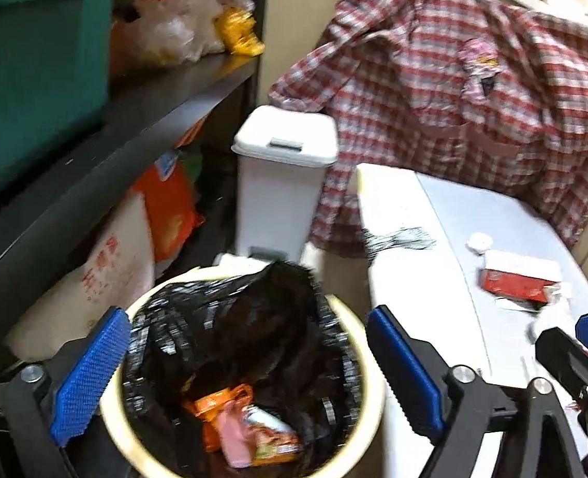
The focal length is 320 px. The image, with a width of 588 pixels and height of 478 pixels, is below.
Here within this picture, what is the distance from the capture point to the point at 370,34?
22.68 inches

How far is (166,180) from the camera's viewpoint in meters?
0.472

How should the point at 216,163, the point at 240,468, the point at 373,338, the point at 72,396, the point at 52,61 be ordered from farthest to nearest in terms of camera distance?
the point at 216,163, the point at 240,468, the point at 52,61, the point at 373,338, the point at 72,396

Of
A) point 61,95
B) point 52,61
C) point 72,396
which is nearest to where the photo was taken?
point 72,396

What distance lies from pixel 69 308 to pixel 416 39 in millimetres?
819

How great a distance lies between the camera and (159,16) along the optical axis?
34.6 cm

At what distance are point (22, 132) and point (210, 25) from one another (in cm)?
57.3

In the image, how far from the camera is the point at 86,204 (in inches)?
7.05

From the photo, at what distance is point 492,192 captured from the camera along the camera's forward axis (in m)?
0.652

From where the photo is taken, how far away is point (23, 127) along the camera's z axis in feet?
0.445

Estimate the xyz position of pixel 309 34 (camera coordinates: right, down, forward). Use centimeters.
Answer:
(5.1, -46.8, 62.9)

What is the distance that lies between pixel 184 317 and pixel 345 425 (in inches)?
7.70

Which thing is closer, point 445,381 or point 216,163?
point 445,381

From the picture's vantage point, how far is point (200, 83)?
0.384 m

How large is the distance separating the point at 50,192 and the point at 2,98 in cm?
7.0

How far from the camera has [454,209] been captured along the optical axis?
1.799 ft

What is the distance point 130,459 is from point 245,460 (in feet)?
0.575

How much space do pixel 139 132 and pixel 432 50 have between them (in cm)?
69.0

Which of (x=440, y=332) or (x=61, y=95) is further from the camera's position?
(x=440, y=332)

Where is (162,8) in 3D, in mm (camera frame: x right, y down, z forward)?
(-183, -342, 350)

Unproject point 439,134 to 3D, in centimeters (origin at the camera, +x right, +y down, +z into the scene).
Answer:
(36.2, -24.4, 69.0)

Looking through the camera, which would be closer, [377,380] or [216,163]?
[377,380]

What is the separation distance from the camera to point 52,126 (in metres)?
0.166
